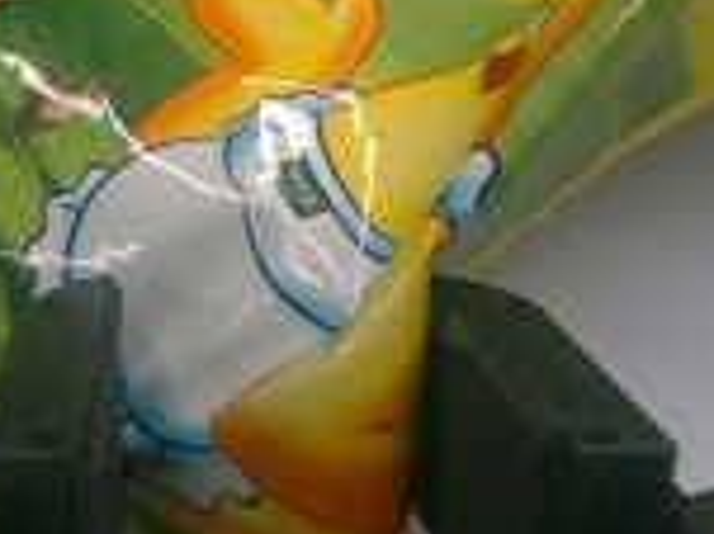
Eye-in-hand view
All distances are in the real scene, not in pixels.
- distance from the point at (271, 370) to the point at (172, 101): 3 centimetres
- 3D dist the point at (631, 21) to the point at (371, 229): 3 centimetres
- lens-to-point at (172, 101) distance: 10 centimetres
- range the point at (54, 526) to the point at (484, 158): 5 centimetres
- depth to the point at (631, 21): 10 centimetres
- the point at (271, 370) depth value: 9 centimetres
- the point at (371, 229) range from camera: 9 centimetres
- the point at (304, 82) distance to camera: 10 centimetres
